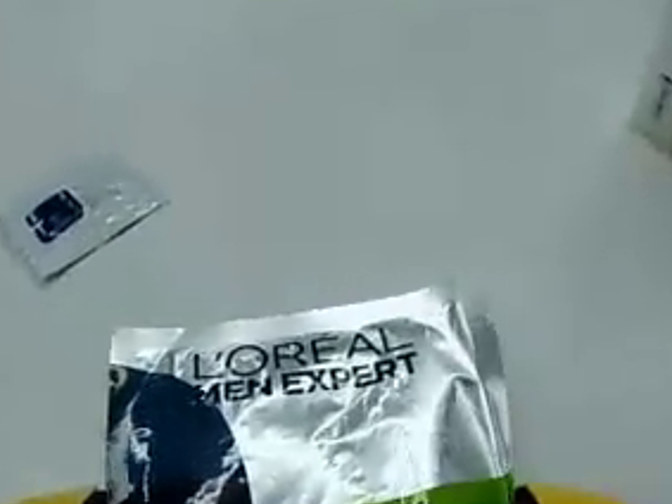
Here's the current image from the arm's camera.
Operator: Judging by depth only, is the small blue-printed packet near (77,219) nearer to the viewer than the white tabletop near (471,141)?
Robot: Yep.
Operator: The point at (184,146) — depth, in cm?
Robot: Around 21.8 centimetres.
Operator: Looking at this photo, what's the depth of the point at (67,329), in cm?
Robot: Around 14.4 centimetres.
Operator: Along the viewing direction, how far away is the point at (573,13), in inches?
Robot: Around 16.2 inches.
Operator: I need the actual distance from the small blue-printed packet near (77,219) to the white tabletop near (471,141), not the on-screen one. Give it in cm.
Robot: Around 17.7 centimetres.
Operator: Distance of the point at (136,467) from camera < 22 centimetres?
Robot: Yep.
